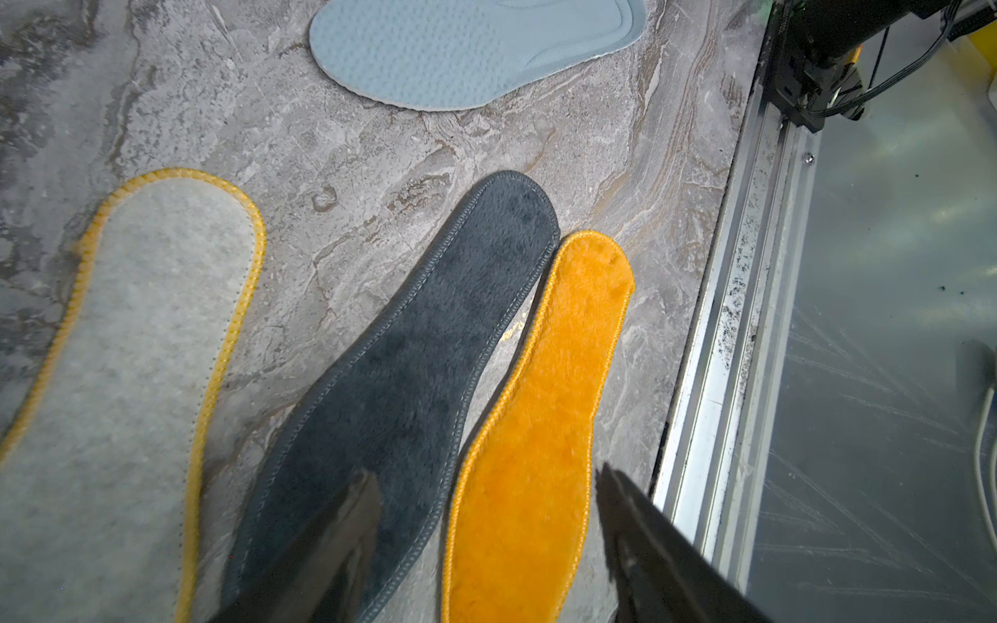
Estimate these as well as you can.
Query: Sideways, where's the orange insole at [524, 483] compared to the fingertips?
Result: Right: 1.8 cm
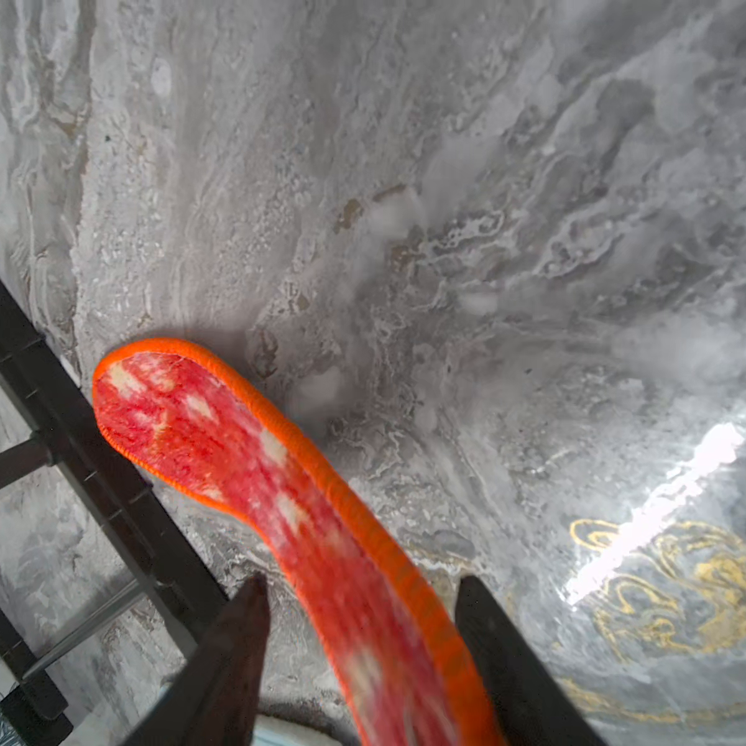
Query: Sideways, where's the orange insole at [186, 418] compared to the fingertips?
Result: Left: 8.1 cm
